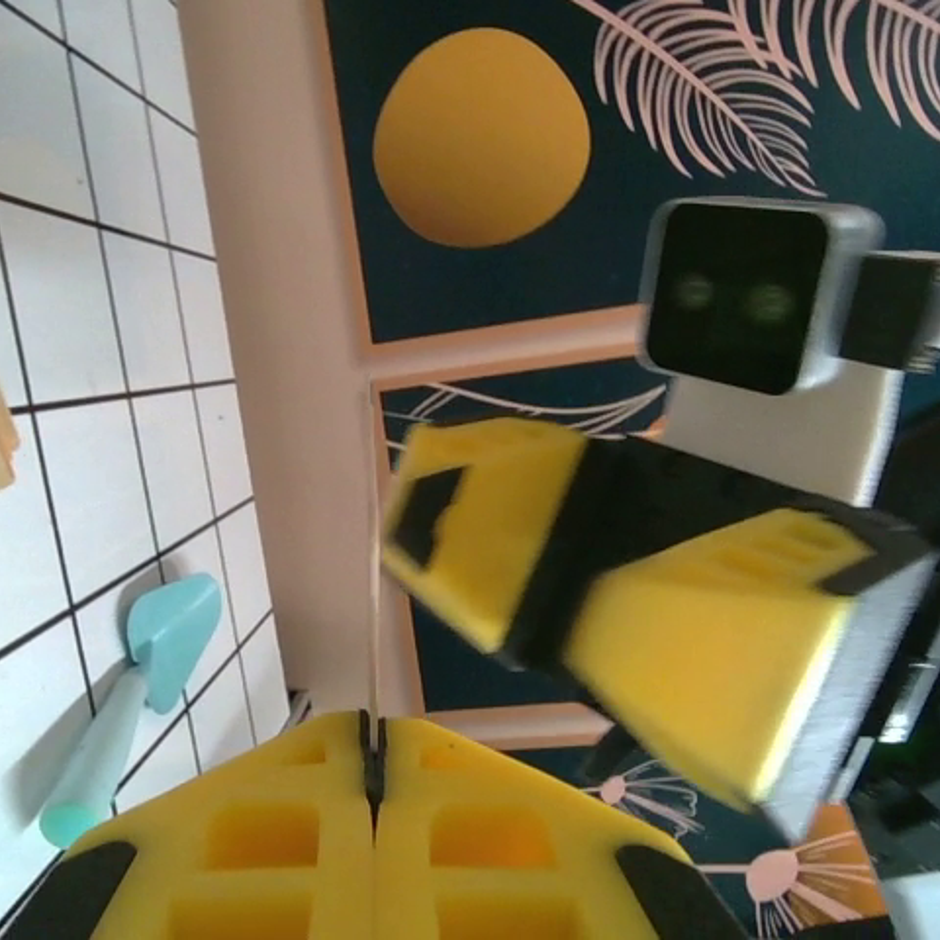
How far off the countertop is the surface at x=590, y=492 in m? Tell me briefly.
Its height is 0.239 m.
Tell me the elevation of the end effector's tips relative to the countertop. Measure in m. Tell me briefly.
The tips are 0.200 m up.
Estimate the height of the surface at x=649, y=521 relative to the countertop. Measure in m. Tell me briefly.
It's 0.252 m up.
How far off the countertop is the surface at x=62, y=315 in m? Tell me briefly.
It's 0.000 m up.
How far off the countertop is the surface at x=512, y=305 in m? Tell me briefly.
Its height is 0.236 m.
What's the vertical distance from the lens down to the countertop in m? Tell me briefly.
It's 0.220 m up.
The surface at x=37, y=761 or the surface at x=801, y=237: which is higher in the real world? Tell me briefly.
It's the surface at x=801, y=237.
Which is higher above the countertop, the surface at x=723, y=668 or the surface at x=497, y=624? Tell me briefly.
The surface at x=723, y=668 is higher.
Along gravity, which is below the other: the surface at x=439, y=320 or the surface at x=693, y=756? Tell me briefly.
The surface at x=439, y=320 is lower.
